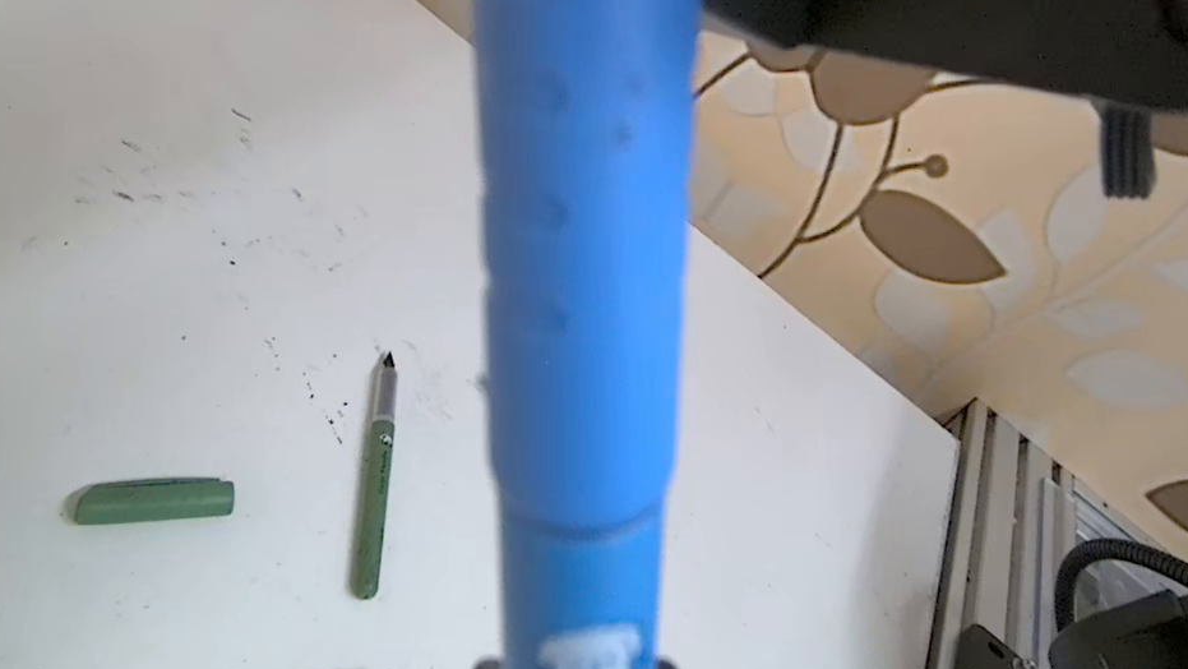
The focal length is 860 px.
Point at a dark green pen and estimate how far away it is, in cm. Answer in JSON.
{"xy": [387, 375], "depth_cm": 43.9}
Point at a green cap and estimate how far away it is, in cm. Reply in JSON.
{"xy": [132, 498], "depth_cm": 34.3}
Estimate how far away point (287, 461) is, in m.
0.393
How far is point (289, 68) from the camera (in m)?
0.581
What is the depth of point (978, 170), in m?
0.625
